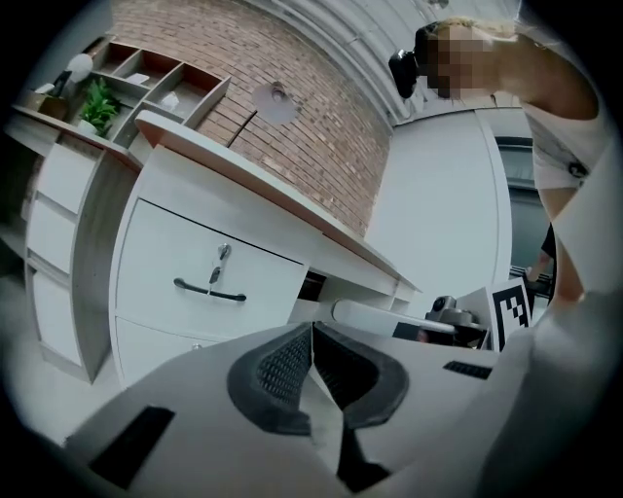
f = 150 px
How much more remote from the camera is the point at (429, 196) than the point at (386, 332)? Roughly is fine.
Around 87 centimeters.
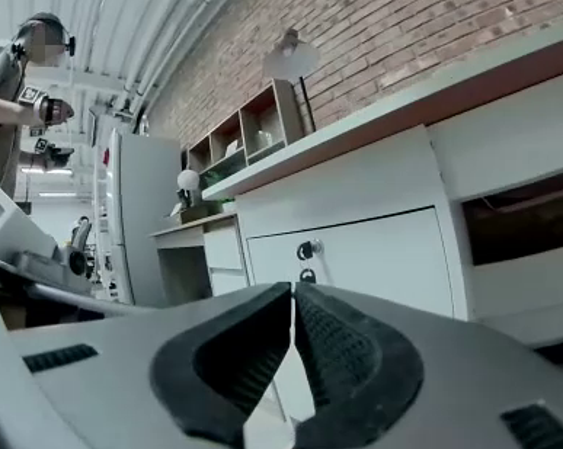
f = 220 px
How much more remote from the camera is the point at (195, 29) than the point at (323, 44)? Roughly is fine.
Around 70 centimeters.
